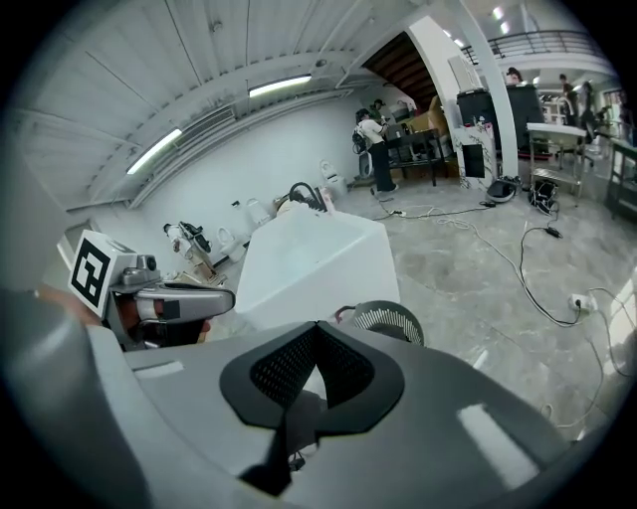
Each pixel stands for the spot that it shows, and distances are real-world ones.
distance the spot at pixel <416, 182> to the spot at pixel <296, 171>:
107 inches
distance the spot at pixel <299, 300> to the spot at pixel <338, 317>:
8 inches
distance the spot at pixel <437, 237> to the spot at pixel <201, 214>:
172 inches
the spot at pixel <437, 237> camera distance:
44 inches
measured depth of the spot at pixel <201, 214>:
120 inches
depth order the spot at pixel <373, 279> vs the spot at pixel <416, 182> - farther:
the spot at pixel <416, 182>
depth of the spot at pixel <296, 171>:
137 inches
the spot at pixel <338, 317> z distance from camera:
25 inches
